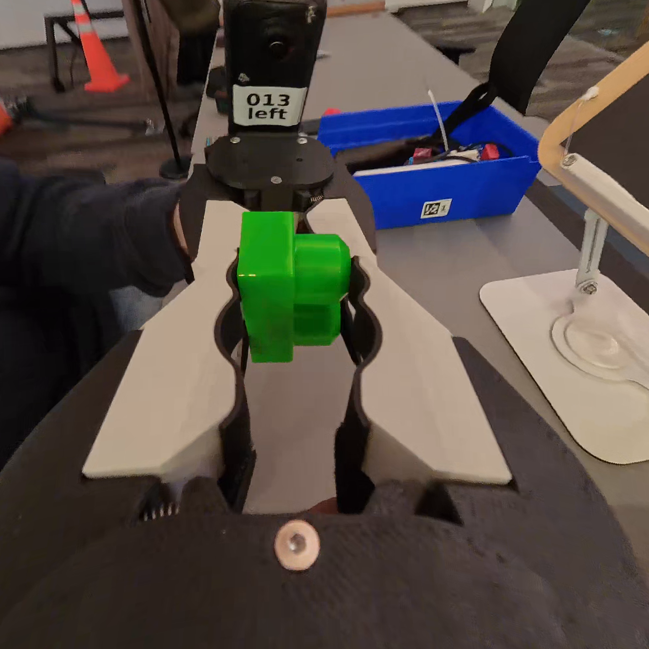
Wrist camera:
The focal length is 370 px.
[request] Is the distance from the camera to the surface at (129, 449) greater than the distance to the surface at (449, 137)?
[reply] No.
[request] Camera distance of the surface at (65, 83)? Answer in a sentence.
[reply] It's about 300.1 cm away.
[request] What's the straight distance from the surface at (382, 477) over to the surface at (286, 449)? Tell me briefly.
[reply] Somewhere around 30.1 cm.
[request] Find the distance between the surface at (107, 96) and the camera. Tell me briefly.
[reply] Roughly 283.1 cm from the viewpoint.
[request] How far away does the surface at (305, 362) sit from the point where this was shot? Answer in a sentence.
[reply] The depth is 42.0 cm.
